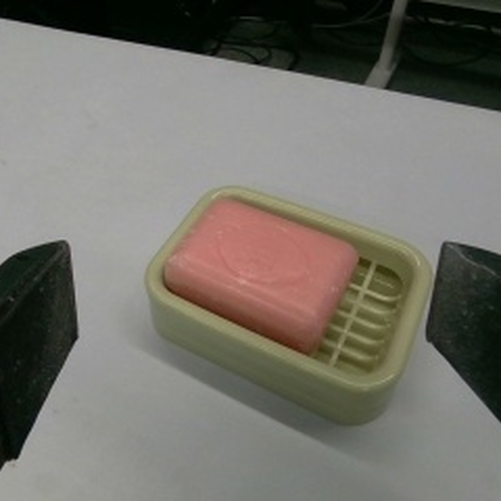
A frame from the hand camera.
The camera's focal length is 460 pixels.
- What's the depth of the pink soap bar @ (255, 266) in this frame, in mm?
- 202mm
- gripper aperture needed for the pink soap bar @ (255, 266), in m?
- 0.053m
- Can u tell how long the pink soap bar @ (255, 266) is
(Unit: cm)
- 7.5cm
